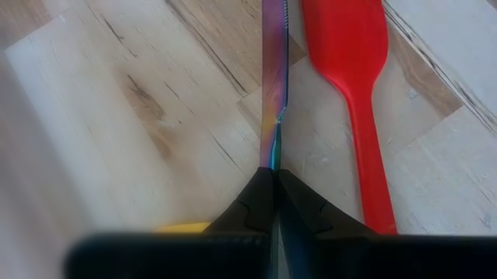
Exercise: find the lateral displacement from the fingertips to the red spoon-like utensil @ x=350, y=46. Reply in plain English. 1.4 in right, more or less.
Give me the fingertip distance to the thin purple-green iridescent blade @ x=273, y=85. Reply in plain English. 1.7 in away.
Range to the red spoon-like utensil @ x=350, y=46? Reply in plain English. I'd say 4.4 in.
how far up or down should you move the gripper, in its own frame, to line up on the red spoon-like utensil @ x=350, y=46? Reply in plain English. Moving 2.3 in up aligns it.
